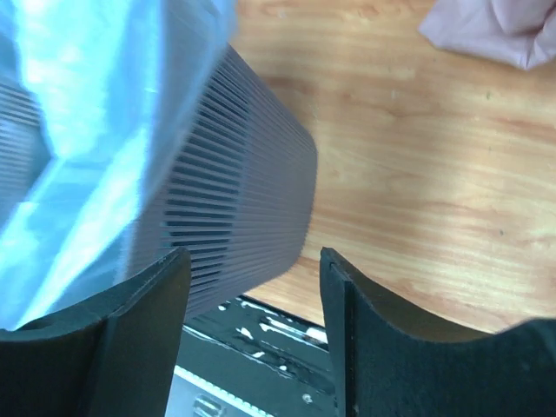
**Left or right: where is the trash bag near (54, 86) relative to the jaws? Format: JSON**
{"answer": "left"}

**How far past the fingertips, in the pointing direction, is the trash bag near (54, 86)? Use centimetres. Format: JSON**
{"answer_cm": 6.7}

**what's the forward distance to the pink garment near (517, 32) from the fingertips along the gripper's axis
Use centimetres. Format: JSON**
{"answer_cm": 22.2}

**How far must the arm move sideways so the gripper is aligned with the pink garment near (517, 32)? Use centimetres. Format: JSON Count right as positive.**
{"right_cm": 20.7}

